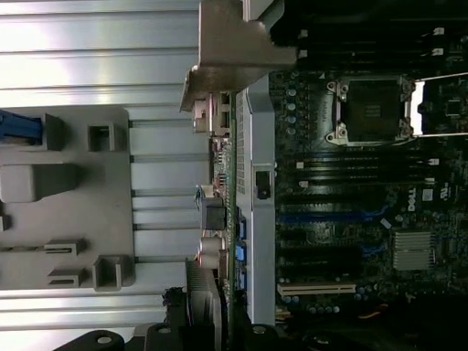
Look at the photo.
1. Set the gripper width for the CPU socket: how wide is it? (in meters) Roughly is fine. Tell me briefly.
Probably around 0.08 metres.
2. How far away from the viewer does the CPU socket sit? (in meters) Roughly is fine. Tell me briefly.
About 0.39 metres.
